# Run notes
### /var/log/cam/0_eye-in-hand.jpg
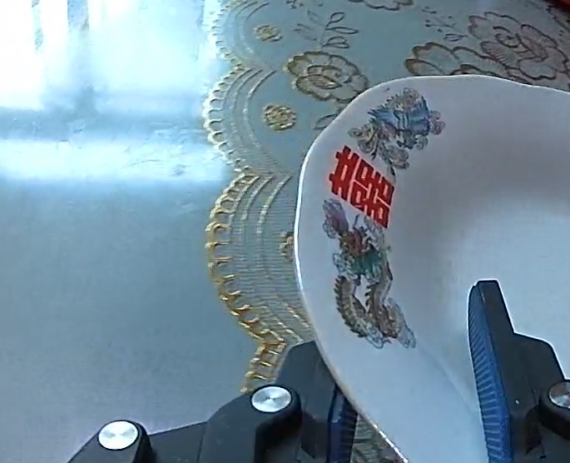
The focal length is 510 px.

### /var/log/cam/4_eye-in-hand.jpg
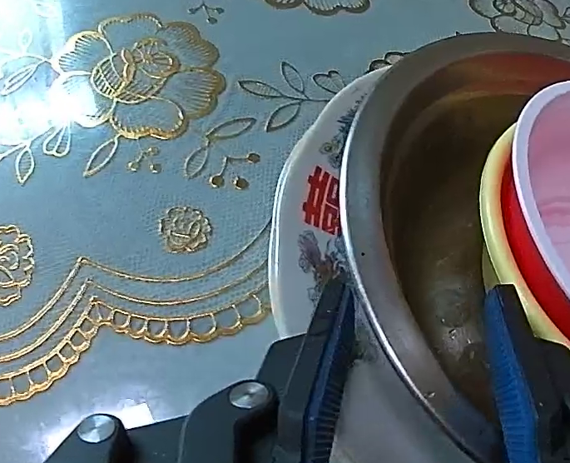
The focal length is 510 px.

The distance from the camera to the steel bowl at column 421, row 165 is 158 mm.
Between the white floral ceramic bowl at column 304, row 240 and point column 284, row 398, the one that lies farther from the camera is the white floral ceramic bowl at column 304, row 240.
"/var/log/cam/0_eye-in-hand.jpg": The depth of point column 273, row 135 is 287 mm.
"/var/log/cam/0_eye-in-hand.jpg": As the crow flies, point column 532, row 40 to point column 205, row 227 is 379 mm.
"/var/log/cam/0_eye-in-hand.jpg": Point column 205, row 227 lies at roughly 242 mm from the camera.
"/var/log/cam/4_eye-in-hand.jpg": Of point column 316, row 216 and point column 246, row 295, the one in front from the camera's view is point column 316, row 216.
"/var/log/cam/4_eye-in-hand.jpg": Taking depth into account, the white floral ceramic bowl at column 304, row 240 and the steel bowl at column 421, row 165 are 49 mm apart.
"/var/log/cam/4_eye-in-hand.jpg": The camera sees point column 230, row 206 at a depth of 211 mm.
